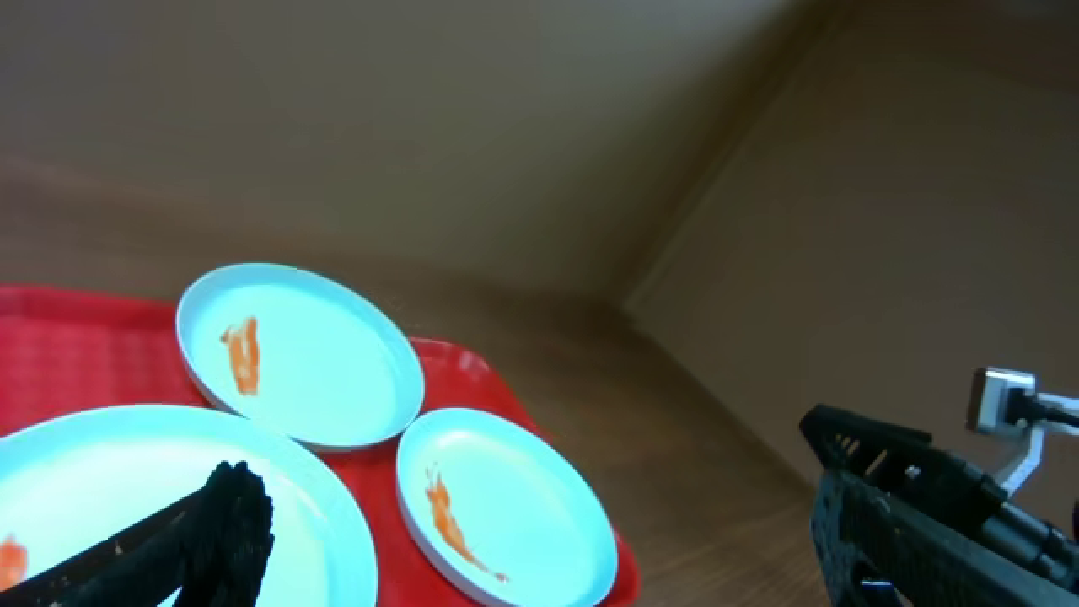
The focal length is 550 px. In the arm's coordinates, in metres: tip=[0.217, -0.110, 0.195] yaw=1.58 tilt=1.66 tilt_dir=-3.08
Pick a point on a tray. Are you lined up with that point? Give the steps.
Tray: pixel (76, 329)
Going straight down, the gripper lands: below the picture
Gap right in the picture ≈ -0.208 m
Gap up in the picture ≈ 0.229 m
Picture right, in the arm's axes = (cos(yaw), sin(yaw)) = (cos(1.58), sin(1.58)) = (-0.009, 1.000)
Picture up, in the arm's axes = (-sin(yaw), cos(yaw)) = (-1.000, -0.009)
Move = gap right * picture right + gap up * picture up = -0.208 * (-0.009, 1.000) + 0.229 * (-1.000, -0.009) = (-0.227, -0.210) m
New position = tip + move = (0.217, -0.110) + (-0.227, -0.210) = (-0.010, -0.320) m
Distance to move = sqrt((-0.227)^2 + (-0.210)^2) = 0.309 m
Lined up (within 0.02 m)? 0.309 >= 0.02, so no
